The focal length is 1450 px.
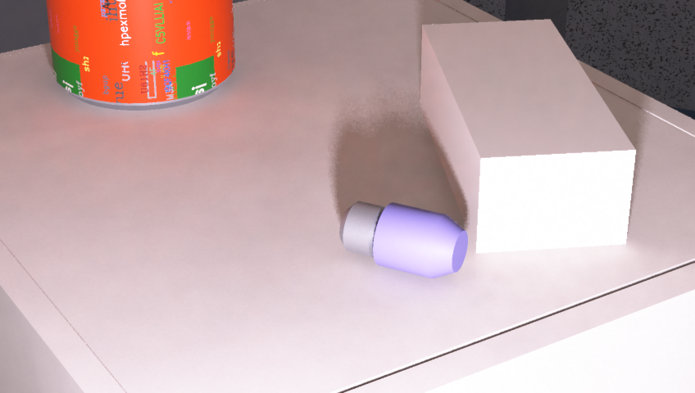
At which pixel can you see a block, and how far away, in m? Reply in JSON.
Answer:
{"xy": [524, 137], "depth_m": 0.472}

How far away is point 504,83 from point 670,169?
71 millimetres

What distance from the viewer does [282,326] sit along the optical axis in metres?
0.438

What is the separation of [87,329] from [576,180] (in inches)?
6.34

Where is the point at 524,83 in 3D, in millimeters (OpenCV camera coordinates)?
(62, -40, 510)

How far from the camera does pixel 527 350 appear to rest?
1.399ft

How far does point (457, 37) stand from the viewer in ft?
1.796

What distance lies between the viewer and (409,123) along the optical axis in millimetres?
562

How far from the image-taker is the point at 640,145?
0.545 m

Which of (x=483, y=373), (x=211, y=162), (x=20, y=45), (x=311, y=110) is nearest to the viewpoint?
(x=483, y=373)

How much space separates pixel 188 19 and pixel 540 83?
140 mm

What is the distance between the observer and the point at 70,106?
0.575 metres

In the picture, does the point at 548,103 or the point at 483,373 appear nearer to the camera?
the point at 483,373

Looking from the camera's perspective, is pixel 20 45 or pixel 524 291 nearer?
pixel 524 291

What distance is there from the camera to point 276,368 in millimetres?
419

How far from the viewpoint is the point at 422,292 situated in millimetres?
454

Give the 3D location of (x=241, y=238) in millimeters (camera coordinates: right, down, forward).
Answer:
(-35, 14, 484)

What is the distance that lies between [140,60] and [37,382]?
155 mm
